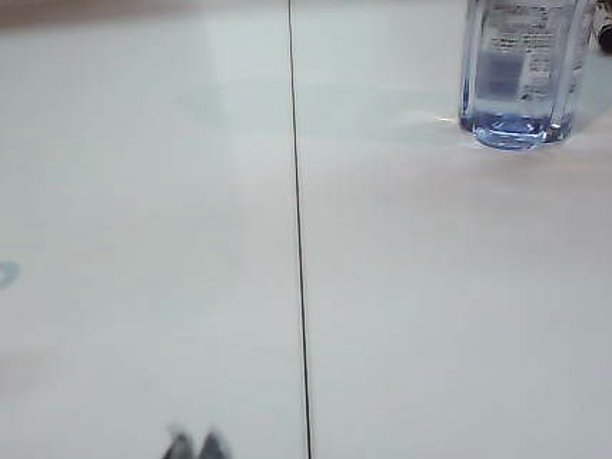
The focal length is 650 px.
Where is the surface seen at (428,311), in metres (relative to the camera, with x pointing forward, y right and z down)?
(0.280, 0.051, 0.034)

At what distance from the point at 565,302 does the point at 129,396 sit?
180 millimetres

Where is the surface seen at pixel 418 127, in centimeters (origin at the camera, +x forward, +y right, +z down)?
(39.3, 6.7, -6.1)

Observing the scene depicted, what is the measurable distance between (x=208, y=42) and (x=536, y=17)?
0.275 meters

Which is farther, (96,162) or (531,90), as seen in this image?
(96,162)

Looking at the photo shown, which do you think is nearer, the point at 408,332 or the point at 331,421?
the point at 331,421

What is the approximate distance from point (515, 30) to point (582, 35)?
0.032 meters

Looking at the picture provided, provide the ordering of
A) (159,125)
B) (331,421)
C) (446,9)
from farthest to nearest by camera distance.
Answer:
(446,9) → (159,125) → (331,421)

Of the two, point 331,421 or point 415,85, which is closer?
point 331,421

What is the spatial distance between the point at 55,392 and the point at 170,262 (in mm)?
82

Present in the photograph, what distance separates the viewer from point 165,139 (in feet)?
1.327

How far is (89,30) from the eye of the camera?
0.560 metres

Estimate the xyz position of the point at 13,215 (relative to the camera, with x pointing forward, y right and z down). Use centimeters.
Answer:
(35.3, -16.3, -0.8)

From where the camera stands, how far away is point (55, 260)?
1.051ft

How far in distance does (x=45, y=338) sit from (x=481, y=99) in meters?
0.259

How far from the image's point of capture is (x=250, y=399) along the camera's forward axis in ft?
0.820

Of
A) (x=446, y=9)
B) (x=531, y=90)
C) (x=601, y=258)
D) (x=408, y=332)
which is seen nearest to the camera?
(x=408, y=332)

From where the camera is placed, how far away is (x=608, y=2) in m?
0.481

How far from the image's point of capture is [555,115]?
35.8 cm

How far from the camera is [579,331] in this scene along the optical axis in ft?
0.876

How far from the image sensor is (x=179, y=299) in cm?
29.4

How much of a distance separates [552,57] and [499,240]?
0.104 m

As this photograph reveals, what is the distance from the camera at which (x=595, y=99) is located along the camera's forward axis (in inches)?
15.94
